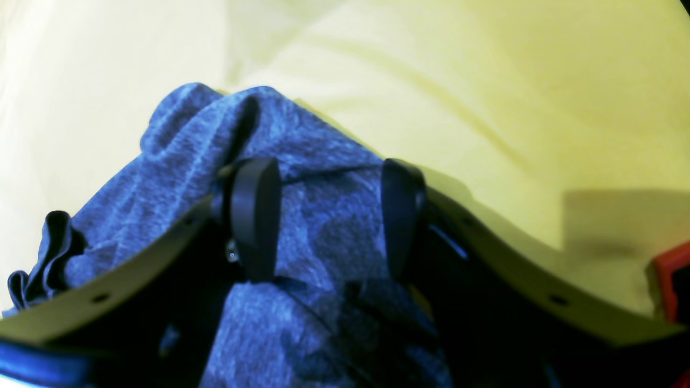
Less than 4.8 cm between the lens and the point at (x=682, y=174)?
A. No
B. Yes
Answer:
A
Is the point at (x=300, y=237) or the point at (x=570, y=316) the nearer one?
A. the point at (x=300, y=237)
B. the point at (x=570, y=316)
Answer:
B
What's the distance between the point at (x=570, y=316) and the point at (x=536, y=102)?
A. 5.0 cm
B. 9.7 cm
Answer:
B
